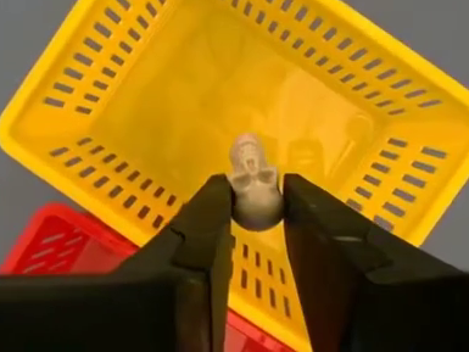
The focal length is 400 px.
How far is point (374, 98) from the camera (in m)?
0.183
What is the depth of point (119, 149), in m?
0.197
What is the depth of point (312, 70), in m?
0.194
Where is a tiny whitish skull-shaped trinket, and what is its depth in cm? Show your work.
Pixel: (255, 188)
Edge pixels: (232, 185), (276, 178)
Size in pixels = √((276 − 232)² + (185 − 178)²) = 45 px
Physical size ≈ 1.2 cm
Distance = focal length × physical size / size in pixels = 400 × 1.2 / 45 = 10.7 cm
